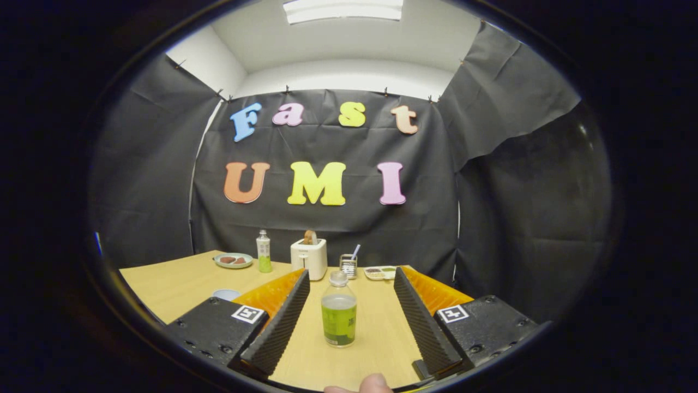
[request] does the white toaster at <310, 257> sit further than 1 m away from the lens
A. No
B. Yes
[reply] A.
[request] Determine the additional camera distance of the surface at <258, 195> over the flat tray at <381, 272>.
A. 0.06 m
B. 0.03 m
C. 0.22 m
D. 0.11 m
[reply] C.
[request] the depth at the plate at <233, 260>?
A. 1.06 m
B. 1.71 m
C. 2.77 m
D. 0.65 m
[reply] D.
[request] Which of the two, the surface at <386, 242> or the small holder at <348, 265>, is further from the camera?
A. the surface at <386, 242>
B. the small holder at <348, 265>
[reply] A.
